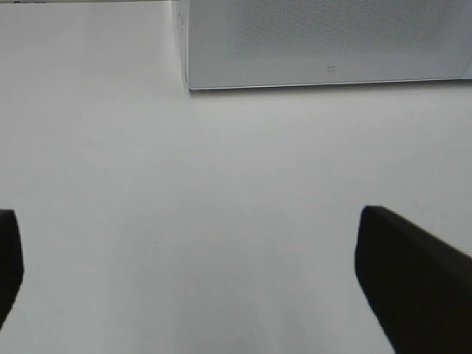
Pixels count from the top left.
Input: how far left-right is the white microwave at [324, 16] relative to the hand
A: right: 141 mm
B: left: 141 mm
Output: A
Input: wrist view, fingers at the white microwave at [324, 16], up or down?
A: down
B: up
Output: B
